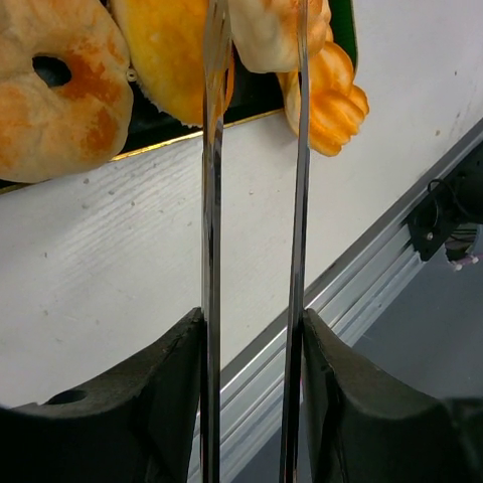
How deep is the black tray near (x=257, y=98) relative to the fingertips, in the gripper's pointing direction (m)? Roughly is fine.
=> 0.20
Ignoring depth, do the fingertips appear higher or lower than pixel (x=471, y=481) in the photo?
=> Higher.
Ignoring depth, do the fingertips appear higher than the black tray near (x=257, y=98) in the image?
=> No.
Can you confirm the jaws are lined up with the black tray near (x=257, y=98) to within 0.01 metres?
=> No.
